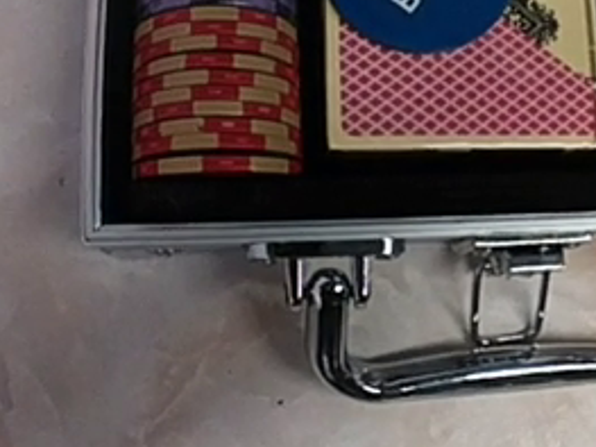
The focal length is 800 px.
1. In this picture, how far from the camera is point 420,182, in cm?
About 18.3 cm
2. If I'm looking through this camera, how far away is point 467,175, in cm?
About 18.5 cm
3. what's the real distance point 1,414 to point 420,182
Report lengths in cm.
About 12.5 cm
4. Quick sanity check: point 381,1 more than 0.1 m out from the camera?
Yes
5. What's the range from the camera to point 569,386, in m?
About 0.207 m
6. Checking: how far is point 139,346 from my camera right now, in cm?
About 20.5 cm
